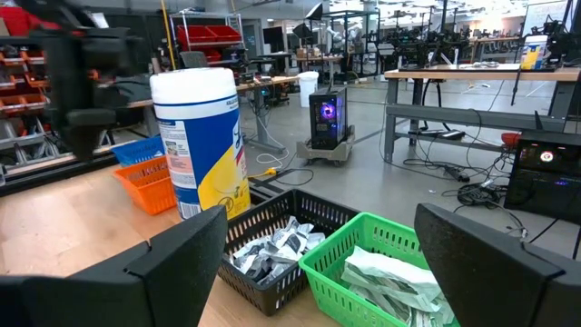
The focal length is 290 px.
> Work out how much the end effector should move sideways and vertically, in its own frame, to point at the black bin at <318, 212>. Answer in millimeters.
right by 21, down by 133
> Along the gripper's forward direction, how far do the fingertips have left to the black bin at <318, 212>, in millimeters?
236
